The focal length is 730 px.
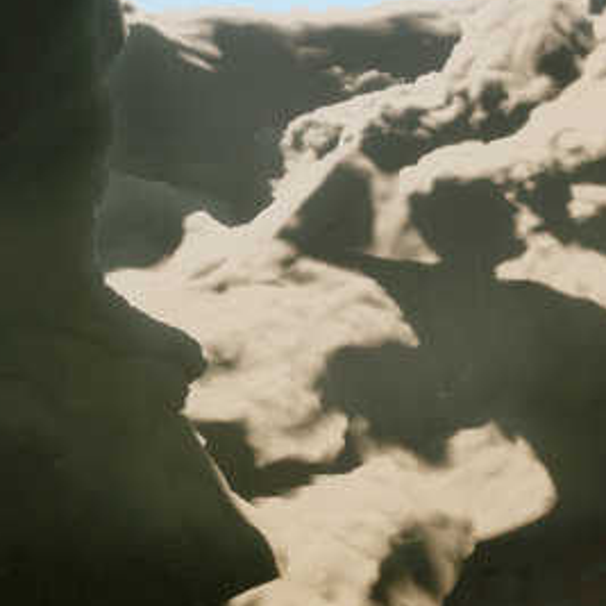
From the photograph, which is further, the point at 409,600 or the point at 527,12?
the point at 527,12

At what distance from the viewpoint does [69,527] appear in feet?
57.3

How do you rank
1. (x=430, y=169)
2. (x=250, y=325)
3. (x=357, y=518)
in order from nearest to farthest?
(x=357, y=518), (x=250, y=325), (x=430, y=169)

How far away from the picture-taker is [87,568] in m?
17.5

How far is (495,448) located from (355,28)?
181 feet

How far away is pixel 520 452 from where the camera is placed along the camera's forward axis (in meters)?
34.0

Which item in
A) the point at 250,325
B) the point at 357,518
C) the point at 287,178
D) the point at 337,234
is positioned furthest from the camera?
the point at 287,178

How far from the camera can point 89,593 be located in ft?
56.3

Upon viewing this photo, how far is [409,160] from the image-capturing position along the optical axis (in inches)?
1841

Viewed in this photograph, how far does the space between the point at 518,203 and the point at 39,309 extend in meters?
26.4

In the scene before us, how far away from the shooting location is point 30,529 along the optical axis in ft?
55.5

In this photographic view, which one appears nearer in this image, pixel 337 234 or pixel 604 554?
pixel 604 554

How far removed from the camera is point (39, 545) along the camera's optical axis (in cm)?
1665

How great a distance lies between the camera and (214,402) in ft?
109

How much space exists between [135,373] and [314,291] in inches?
826

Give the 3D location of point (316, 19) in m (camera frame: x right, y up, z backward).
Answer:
(2.26, 27.75, -77.03)

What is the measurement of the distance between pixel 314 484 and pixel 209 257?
57.4 ft

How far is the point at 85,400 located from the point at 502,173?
1099 inches

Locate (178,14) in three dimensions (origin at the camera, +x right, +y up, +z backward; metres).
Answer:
(-9.69, 24.51, -70.21)

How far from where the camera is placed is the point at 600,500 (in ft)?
107

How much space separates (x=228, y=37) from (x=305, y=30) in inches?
378

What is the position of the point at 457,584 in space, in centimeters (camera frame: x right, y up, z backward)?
(687, -1263, -3082)

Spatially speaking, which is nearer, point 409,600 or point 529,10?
point 409,600
